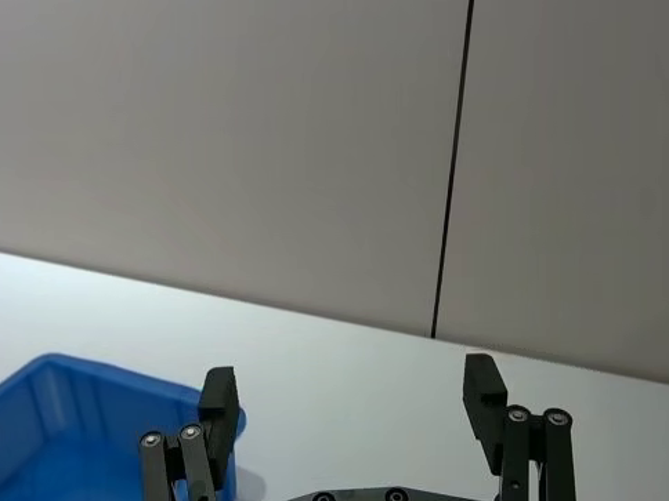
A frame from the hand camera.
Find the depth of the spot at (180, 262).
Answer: 0.641 meters
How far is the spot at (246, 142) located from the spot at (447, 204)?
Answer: 0.210 meters
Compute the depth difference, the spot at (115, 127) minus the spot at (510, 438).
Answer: 0.454 meters
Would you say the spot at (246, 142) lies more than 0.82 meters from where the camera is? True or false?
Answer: false
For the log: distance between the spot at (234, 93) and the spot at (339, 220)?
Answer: 0.163 meters
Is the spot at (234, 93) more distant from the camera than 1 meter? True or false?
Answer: false
